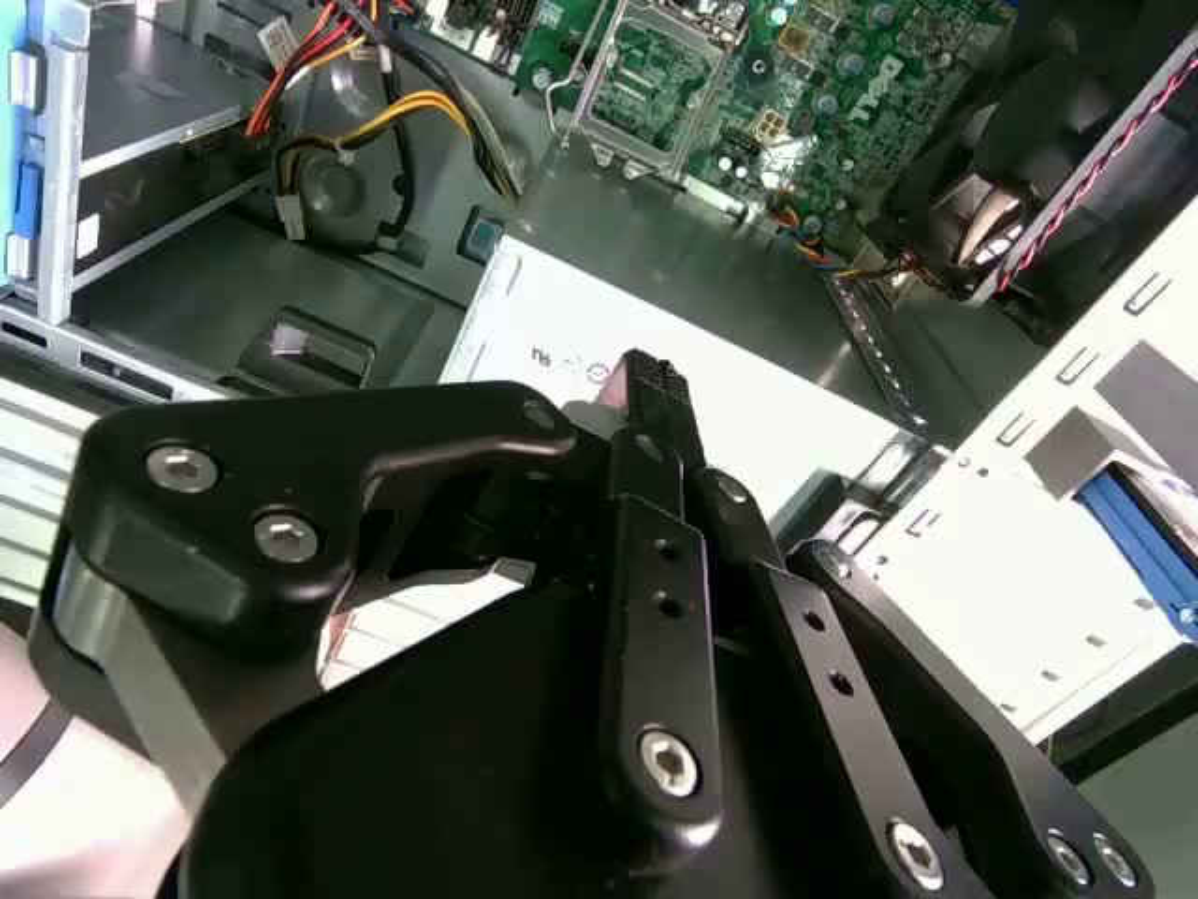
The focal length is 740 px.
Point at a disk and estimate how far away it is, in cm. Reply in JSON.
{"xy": [1140, 515], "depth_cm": 33.4}
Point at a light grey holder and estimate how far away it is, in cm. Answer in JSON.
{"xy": [1011, 564], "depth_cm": 45.0}
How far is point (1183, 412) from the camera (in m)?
0.31
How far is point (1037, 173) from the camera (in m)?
0.20
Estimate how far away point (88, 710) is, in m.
0.08
